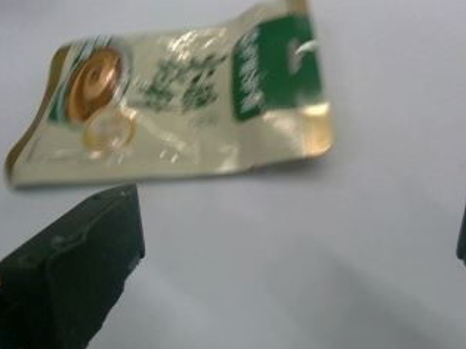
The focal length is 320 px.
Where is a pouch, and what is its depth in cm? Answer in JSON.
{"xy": [182, 98], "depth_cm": 19.0}
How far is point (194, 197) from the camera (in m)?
0.17
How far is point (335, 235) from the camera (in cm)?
15.7
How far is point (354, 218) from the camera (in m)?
0.16
